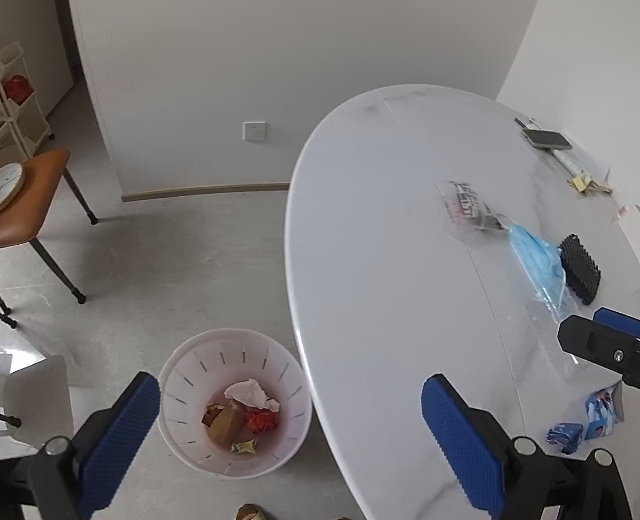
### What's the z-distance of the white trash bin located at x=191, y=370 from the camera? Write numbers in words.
Fifty-four centimetres

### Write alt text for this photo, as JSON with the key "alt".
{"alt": "View from above of a rounded white table with scattered small items, a round bin with rubbish on the grey floor, and blue-padded grippers in the foreground."}

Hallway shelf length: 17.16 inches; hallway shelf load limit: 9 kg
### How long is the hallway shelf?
The hallway shelf is 17.16 inches long.

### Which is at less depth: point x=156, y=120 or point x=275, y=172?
Point x=156, y=120

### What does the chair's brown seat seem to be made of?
The brown seat looks like it is made of leather or faux leather.

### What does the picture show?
A pale marble-look table with a few small items on it stands beside a bin holding some rubbish, with blue-padded gripper jaws at the bottom and right edges.

